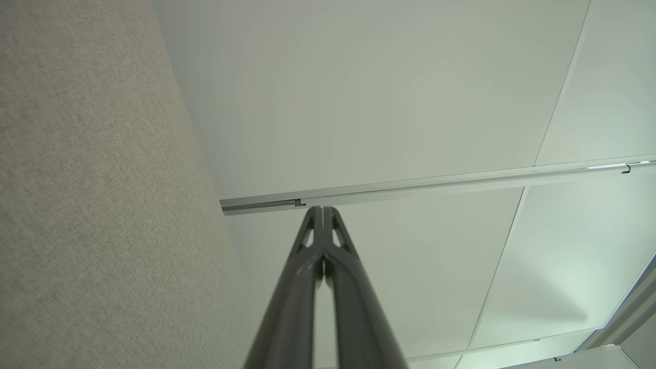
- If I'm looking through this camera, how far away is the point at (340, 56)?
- That's 58.8 centimeters.
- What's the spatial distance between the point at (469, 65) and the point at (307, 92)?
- I get 41.3 centimeters.
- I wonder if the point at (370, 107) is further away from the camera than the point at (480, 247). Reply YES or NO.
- NO
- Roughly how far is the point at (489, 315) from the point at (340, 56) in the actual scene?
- approx 135.5 centimeters
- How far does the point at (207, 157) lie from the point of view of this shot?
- Approximately 68.1 centimeters.
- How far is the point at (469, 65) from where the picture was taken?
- 61.9 centimeters from the camera.
